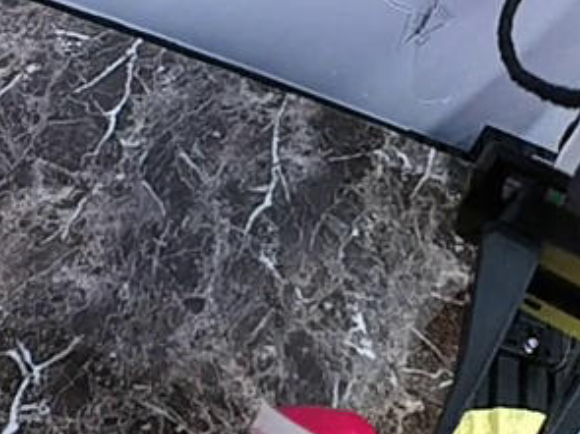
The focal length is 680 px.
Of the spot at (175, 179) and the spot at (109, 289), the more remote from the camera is the spot at (175, 179).
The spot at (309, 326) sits 53.7 centimetres from the camera.
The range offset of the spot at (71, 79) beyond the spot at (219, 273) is 9.4 centimetres.
